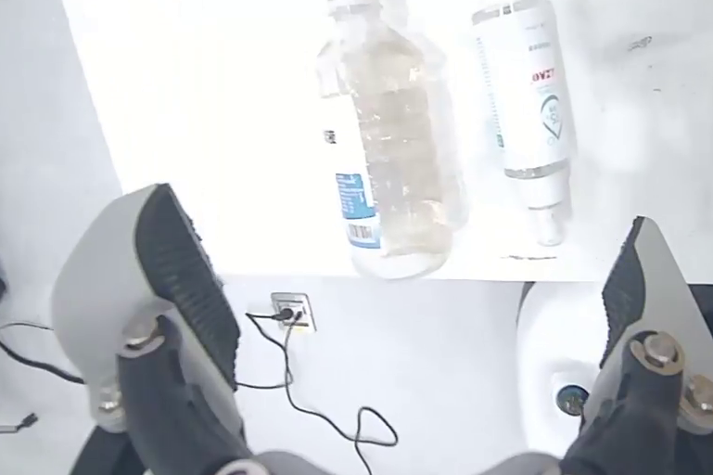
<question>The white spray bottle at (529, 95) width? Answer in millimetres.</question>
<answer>About 42mm, judging by the image.</answer>
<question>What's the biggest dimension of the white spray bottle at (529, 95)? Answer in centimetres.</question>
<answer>Estimated 14.5cm.</answer>
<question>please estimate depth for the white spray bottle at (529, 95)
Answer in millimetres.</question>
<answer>I'd say 235mm.</answer>
